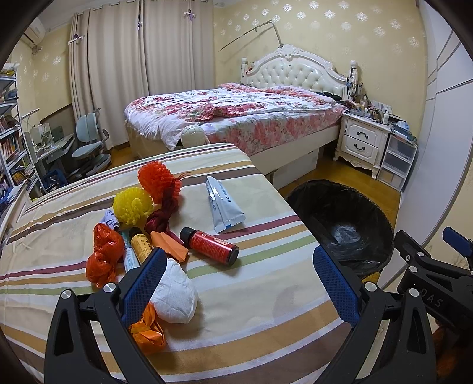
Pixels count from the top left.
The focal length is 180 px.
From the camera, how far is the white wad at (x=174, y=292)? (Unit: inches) About 5.1 in
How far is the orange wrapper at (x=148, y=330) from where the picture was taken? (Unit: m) About 0.108 m
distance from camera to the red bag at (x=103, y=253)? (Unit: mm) About 155 mm
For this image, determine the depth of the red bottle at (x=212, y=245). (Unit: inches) About 7.2 in
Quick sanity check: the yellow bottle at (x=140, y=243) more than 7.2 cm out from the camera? Yes
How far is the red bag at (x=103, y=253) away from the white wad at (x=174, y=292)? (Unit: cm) About 10.4 cm
